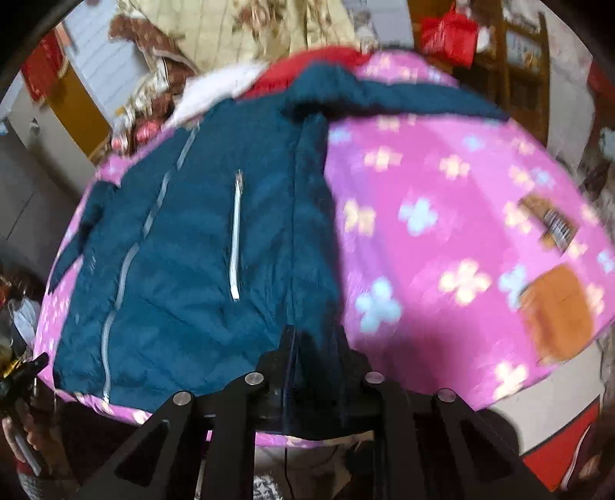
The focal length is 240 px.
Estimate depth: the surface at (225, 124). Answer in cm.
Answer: 43.8
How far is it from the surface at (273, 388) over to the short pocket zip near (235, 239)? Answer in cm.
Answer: 20.0
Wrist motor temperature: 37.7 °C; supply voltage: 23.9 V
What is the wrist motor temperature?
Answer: The wrist motor temperature is 37.7 °C.
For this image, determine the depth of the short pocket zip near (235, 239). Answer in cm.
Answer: 24.7
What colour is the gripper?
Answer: The gripper is black.
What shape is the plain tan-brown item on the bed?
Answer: A rounded square
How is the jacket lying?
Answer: Spread out flat
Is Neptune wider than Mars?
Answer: Yes, Neptune is much wider than Mars.
